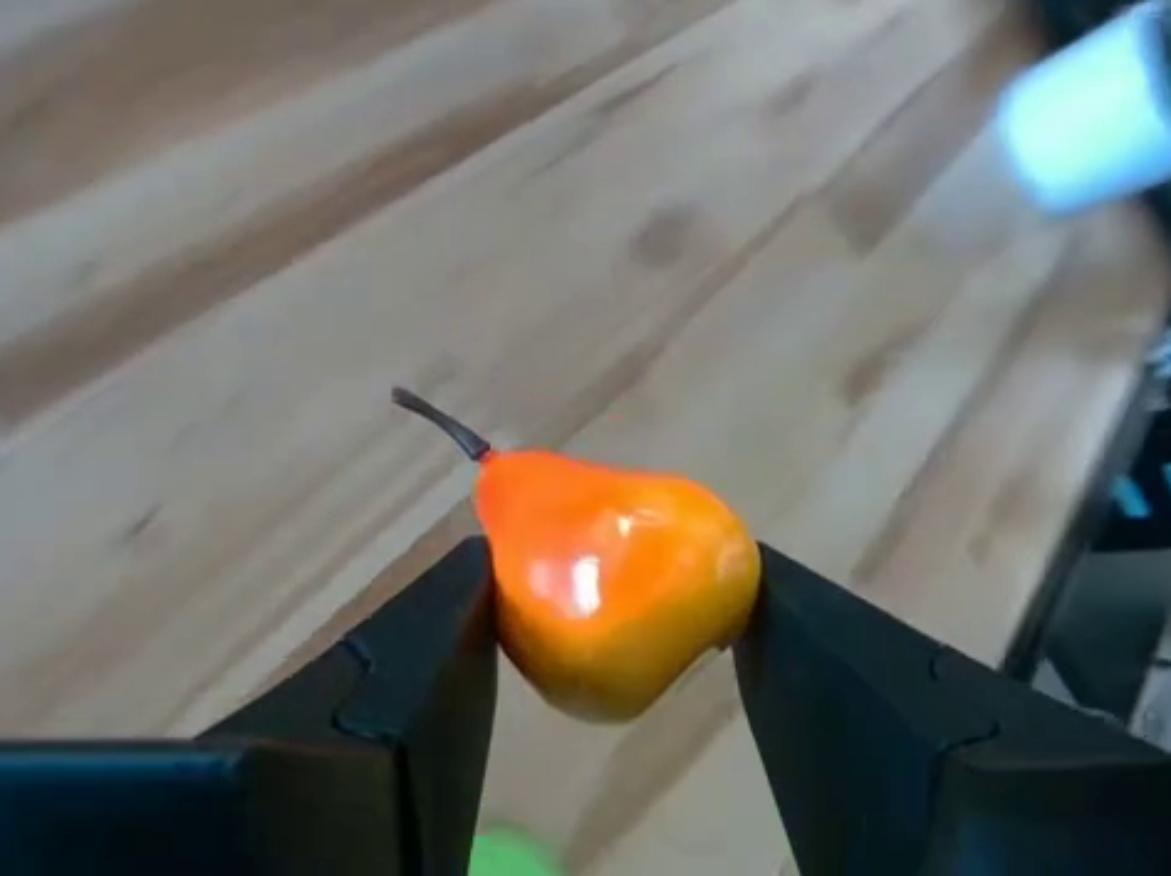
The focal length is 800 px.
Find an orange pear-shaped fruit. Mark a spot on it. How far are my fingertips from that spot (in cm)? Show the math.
Where the fingertips would meet: pixel (609, 577), depth ≈ 11.0 cm
Orange pear-shaped fruit: pixel (615, 582), depth ≈ 8.3 cm
Ahead = object depth - fingertip depth = 8.3 - 11.0 = -2.7 cm
Right of the fingertips ≈ -0.2 cm
Down from the fingertips ≈ -0.4 cm
Total distance = sqrt(ahead^2 + right^2 + down^2) = sqrt((-2.7)^2 + (-0.2)^2 + (-0.4)^2) = 2.7 cm
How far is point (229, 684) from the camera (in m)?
0.207
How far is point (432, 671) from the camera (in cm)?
6.7
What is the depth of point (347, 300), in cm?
24.3
